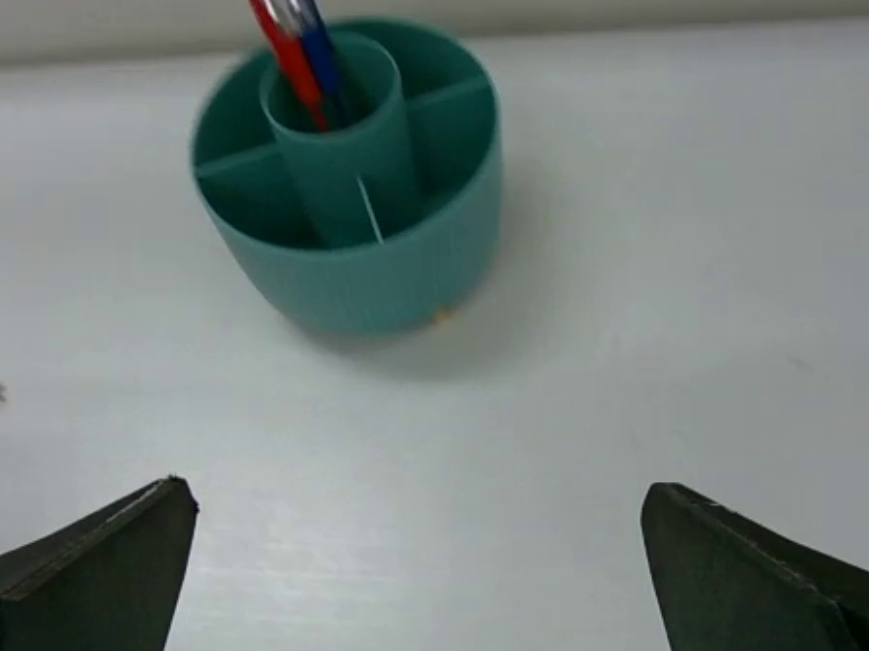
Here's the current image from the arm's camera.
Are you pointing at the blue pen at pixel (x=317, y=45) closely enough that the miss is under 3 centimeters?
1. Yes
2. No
2

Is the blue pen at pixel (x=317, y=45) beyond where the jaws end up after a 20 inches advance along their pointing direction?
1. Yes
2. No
2

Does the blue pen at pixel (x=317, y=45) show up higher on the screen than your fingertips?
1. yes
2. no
1

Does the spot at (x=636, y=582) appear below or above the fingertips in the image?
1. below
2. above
1

